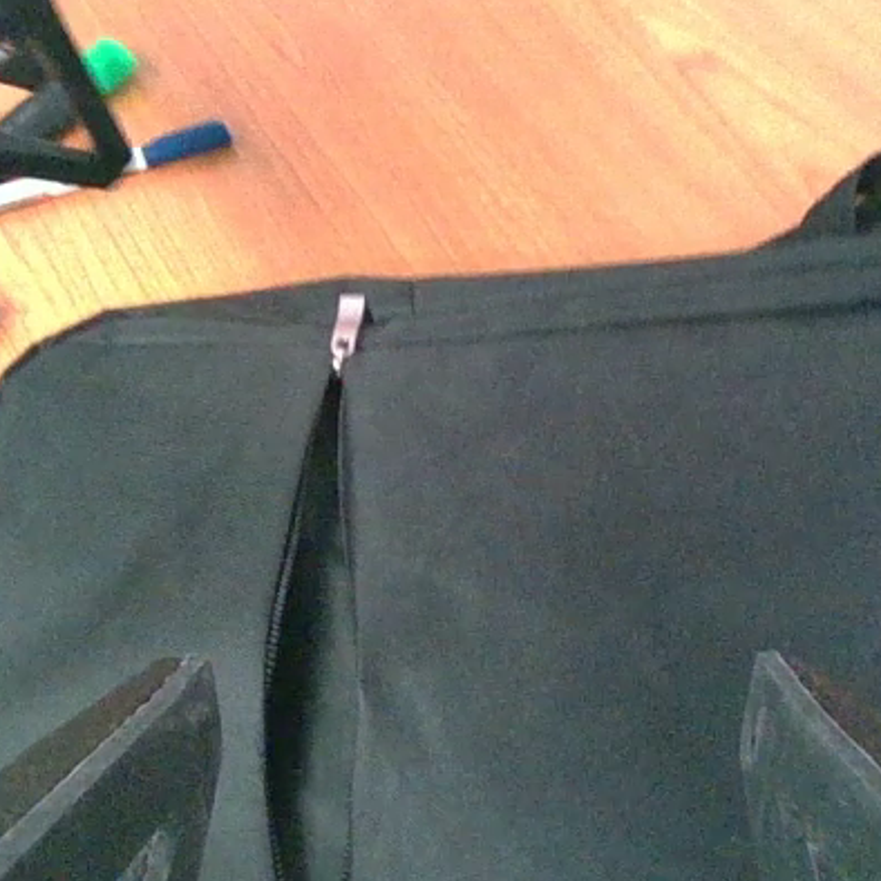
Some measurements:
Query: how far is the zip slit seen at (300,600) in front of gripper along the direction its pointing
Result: ~103 millimetres
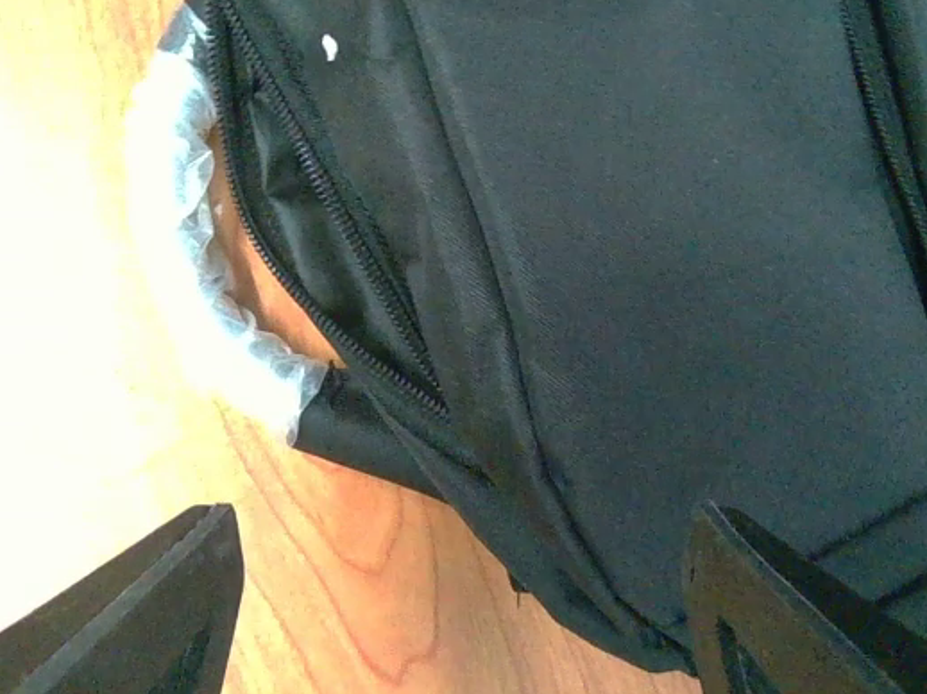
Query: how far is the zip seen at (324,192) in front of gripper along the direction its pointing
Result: ~80 millimetres
